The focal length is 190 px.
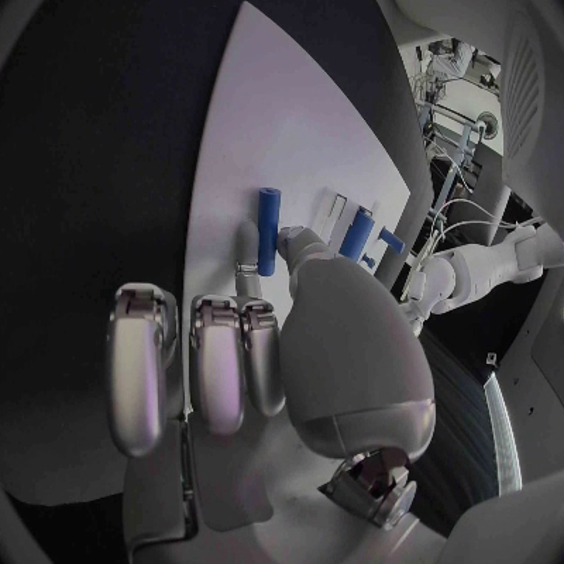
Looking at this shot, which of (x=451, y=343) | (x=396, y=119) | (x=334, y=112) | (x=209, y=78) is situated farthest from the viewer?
(x=451, y=343)

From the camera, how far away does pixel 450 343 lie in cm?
205.2

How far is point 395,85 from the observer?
15.2cm

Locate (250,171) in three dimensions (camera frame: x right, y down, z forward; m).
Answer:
(-0.020, -0.056, 0.112)

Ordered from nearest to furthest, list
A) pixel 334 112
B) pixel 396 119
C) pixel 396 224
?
pixel 334 112
pixel 396 119
pixel 396 224

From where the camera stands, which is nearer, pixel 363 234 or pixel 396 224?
pixel 363 234

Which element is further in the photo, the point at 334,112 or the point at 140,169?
the point at 334,112

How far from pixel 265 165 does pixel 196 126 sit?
0.163 ft

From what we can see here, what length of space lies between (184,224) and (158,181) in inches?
1.08

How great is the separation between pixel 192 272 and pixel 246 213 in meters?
0.049

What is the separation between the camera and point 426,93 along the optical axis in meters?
1.269

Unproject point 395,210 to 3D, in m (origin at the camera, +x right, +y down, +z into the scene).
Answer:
(0.212, -0.106, 0.307)

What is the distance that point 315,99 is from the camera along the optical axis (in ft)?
0.365

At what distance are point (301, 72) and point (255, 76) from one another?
35mm

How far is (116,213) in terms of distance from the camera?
0.074 metres

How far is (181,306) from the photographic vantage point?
129 millimetres

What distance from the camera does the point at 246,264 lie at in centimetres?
14.0

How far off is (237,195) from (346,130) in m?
0.111

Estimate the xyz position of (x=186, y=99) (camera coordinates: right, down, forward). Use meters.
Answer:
(-0.048, -0.072, 0.070)

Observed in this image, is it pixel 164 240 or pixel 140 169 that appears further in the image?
pixel 164 240

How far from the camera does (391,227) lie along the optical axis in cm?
33.1

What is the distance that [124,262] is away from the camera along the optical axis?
0.291 feet
